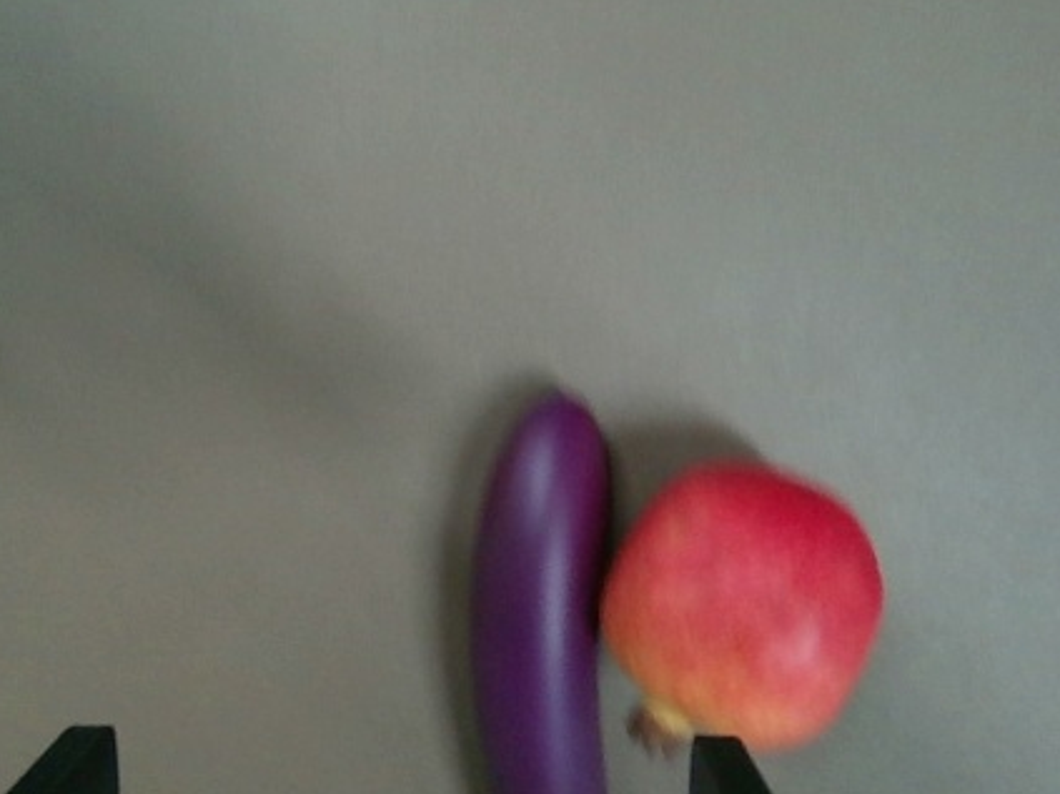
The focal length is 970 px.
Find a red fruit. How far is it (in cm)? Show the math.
Position in the image: (745, 577)
Endpoints: (602, 607), (880, 607)
Span in pixels = 880 - 602 = 278 px
Actual span ≈ 7.2 cm
Depth = focal length * actual span / span in pixels = 970 * 7.2 / 278 = 25.1 cm
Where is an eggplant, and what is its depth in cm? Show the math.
Position in the image: (545, 514)
Endpoints: (476, 710), (596, 703)
Span in pixels = sqrt((596 - 476)^2 + (710 - 703)^2) = 120 px
Actual span ≈ 3.6 cm
Depth = focal length * actual span / span in pixels = 970 * 3.6 / 120 = 29.1 cm
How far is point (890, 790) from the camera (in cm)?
32.9
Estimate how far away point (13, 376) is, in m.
0.296
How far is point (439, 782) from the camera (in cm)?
32.7
